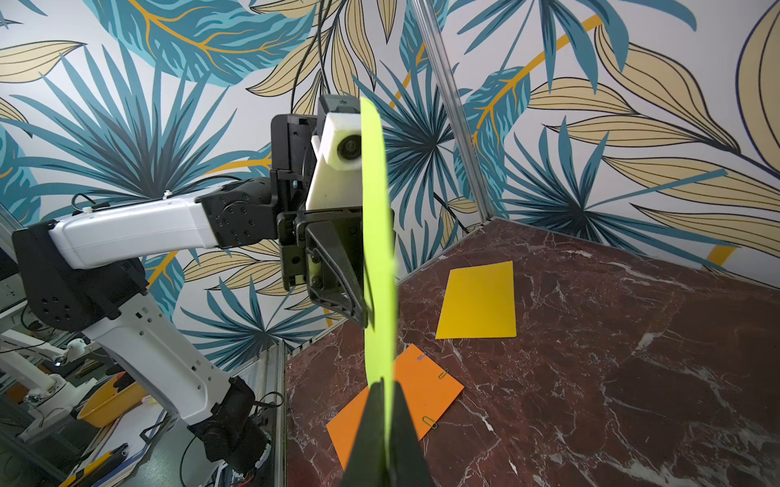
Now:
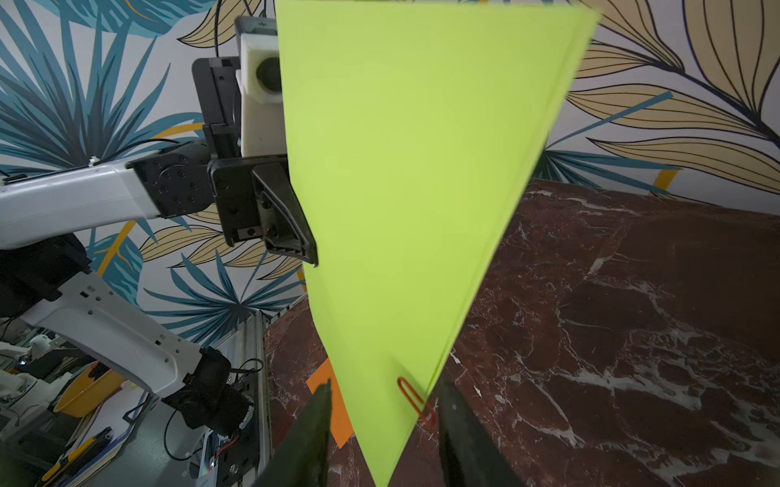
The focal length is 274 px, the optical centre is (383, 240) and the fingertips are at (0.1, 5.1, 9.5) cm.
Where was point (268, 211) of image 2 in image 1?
[317, 265]
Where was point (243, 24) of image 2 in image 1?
[328, 103]
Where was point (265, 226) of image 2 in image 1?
[312, 277]
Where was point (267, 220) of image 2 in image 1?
[314, 272]
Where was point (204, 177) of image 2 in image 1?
[265, 218]
